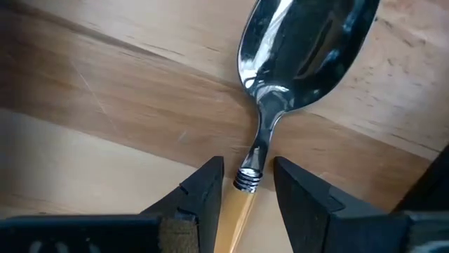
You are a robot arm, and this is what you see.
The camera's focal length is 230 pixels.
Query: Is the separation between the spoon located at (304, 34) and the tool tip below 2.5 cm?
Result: no
